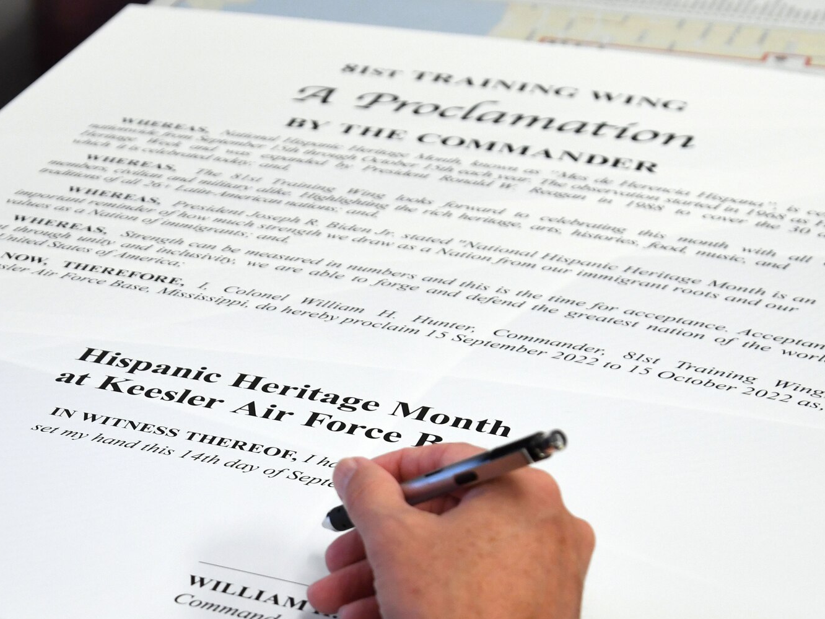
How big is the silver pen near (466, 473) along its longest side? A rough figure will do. 0.13 metres
